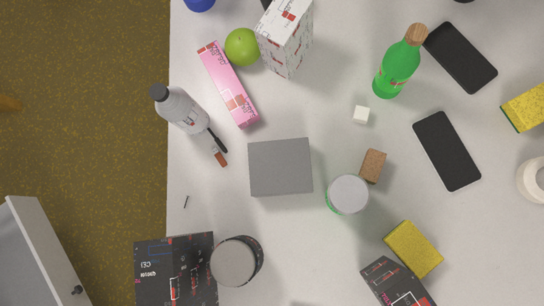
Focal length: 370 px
From where the picture was taken, the box seen at <228, 85> is about 76.5 cm away.
Measured from the camera, the cube seen at <361, 114> is 73.6 cm away.
The spot at pixel <390, 138> appears at a camera distance of 75.1 cm.
